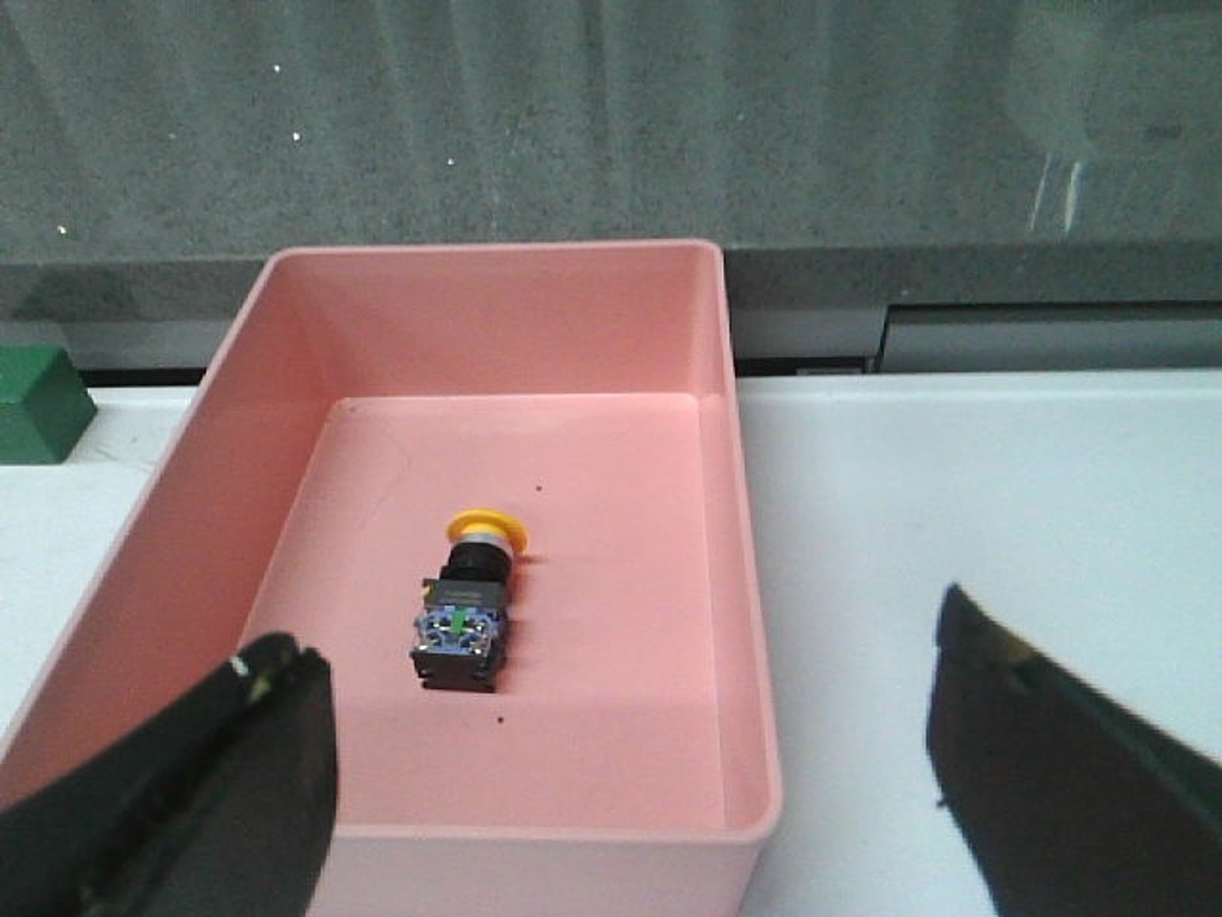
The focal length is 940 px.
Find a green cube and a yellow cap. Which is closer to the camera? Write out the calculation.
Green cube: pixel (48, 409), depth ≈ 52.7 cm
Yellow cap: pixel (472, 520), depth ≈ 44.3 cm
Comparison: 44.3 < 52.7
Answer: yellow cap
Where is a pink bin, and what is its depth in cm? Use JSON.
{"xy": [392, 390], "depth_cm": 55.9}
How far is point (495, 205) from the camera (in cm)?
55.1
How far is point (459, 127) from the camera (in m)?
0.633
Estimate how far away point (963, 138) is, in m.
0.588
